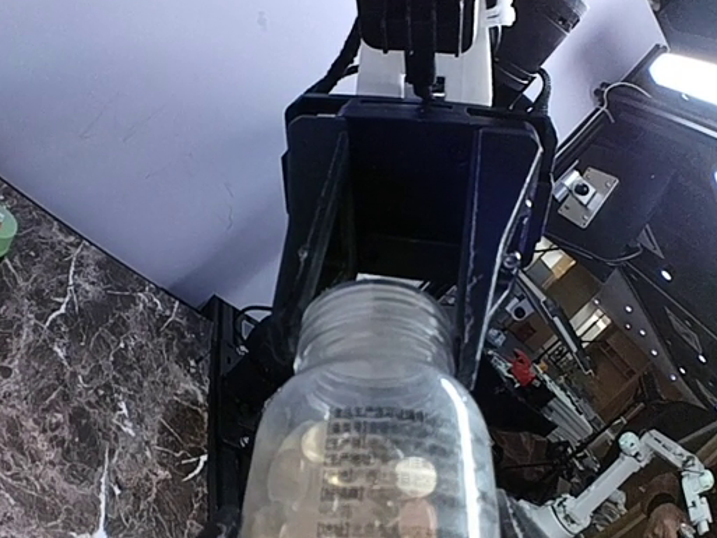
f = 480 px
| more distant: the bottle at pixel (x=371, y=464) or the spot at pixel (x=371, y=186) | the spot at pixel (x=371, y=186) |
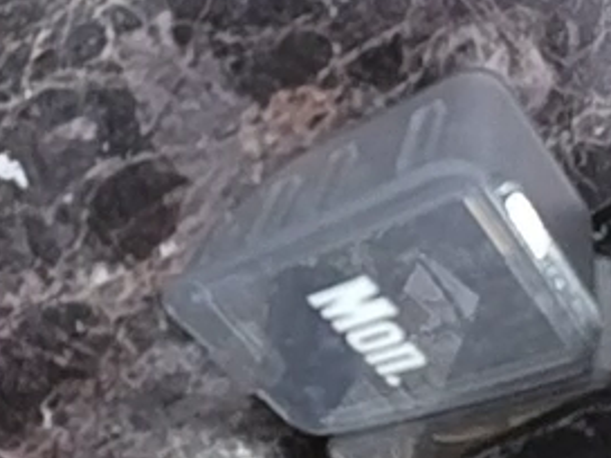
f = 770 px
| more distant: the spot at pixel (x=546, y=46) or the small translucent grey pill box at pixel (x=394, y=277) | the spot at pixel (x=546, y=46) |
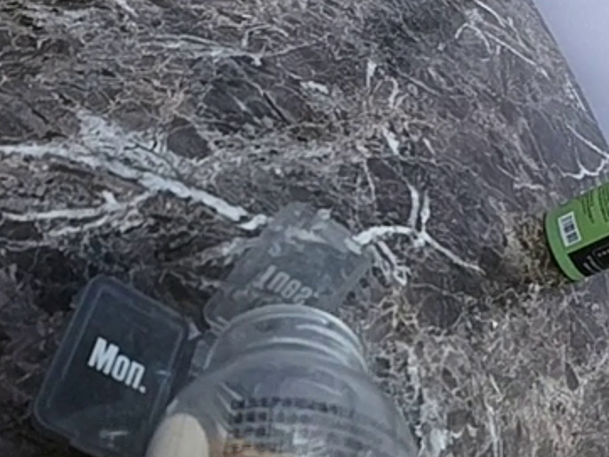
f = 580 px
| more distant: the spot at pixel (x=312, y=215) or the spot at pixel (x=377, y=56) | the spot at pixel (x=377, y=56) |
